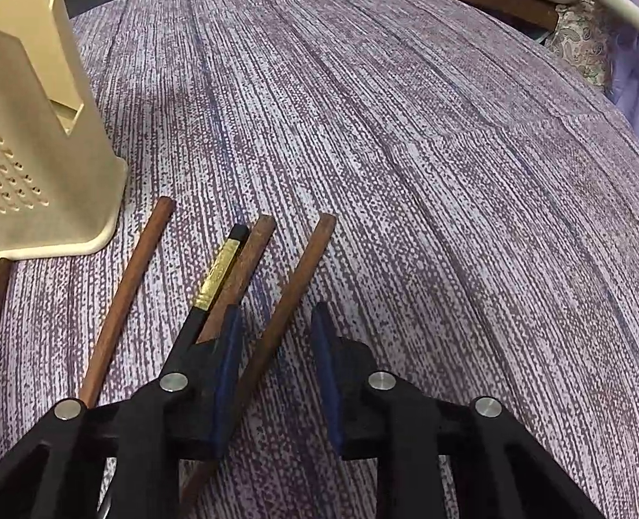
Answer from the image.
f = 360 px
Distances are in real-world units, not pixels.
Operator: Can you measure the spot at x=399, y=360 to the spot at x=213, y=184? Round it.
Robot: About 12 cm
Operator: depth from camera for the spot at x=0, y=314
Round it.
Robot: About 12 cm
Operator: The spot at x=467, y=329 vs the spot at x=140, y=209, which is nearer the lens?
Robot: The spot at x=467, y=329
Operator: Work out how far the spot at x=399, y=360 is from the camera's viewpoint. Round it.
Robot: About 13 cm
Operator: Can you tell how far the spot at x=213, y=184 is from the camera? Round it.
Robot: About 16 cm
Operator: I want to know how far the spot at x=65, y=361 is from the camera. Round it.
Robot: About 11 cm
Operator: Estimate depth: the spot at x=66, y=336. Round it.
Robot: About 12 cm
